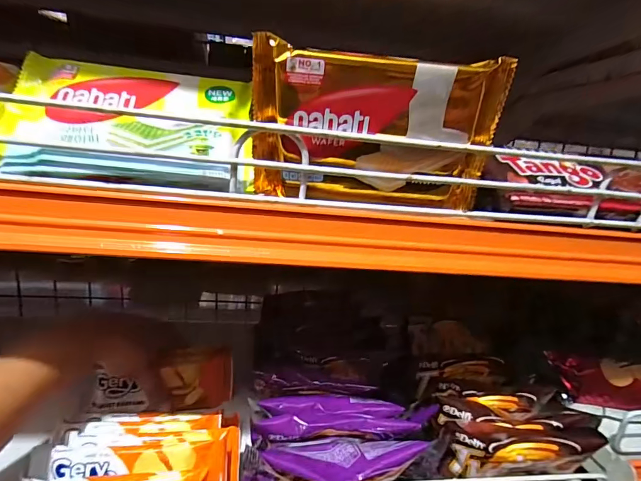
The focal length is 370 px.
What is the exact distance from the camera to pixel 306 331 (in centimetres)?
44.4

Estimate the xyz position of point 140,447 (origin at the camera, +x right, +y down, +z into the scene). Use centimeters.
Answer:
(-13.9, 16.0, 28.4)

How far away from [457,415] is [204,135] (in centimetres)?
29.3

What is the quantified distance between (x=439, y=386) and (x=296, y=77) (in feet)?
0.948

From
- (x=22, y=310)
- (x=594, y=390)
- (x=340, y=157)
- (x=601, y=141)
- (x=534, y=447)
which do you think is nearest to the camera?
(x=340, y=157)

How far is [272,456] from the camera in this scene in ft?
0.793

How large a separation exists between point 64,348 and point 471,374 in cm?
61.5

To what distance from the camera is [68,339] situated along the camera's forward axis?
23.79 inches

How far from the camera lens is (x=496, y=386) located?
383 mm

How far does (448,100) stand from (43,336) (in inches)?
26.36

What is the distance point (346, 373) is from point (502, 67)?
1.036 ft

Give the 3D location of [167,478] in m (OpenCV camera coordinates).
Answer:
(-0.108, 0.167, 0.259)

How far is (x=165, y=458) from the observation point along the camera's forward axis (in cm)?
28.2

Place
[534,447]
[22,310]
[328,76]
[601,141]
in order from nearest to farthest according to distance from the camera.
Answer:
1. [328,76]
2. [534,447]
3. [22,310]
4. [601,141]

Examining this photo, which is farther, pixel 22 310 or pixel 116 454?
pixel 22 310

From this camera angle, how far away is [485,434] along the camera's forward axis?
0.918 feet

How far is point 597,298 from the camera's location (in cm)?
45.3

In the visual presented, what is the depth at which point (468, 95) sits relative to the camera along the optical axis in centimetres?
20.7

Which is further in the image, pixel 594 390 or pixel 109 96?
pixel 594 390

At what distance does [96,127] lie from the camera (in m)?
0.215

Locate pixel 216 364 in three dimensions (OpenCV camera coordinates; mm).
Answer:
(-117, 139, 414)

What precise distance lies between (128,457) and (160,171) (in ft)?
0.723
